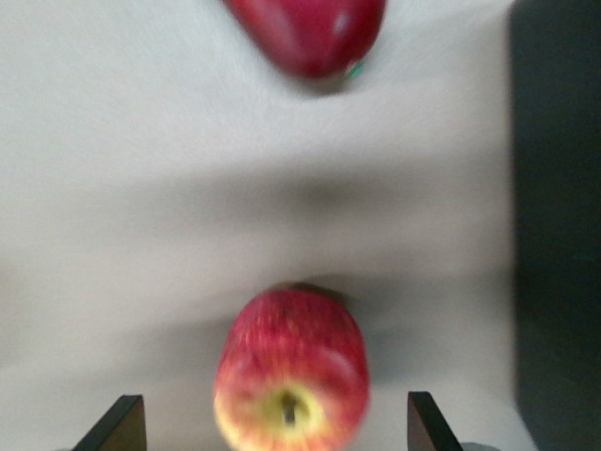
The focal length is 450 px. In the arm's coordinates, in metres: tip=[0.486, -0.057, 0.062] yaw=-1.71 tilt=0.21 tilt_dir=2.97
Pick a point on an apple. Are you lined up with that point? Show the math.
Apple: pixel (293, 377)
Going straight down, the gripper lands at: (280, 388)
Gap right in the image ≈ 0.005 m
Gap up in the image ≈ 0.005 m
Image right, in the arm's axes = (cos(yaw), sin(yaw)) = (cos(-1.71), sin(-1.71)) = (-0.139, -0.990)
Image up, in the arm's axes = (-sin(yaw), cos(yaw)) = (0.990, -0.139)
Move = gap right × image right + gap up × image up = 0.005 × (-0.139, -0.990) + 0.005 × (0.990, -0.139) = (0.004, -0.006) m
New position = tip + move = (0.486, -0.057) + (0.004, -0.006) = (0.490, -0.063) m
Distance to move = √(0.004² + (-0.006)²) = 0.007 m
Lined up (within 0.02 m)? 0.007 < 0.02, so yes
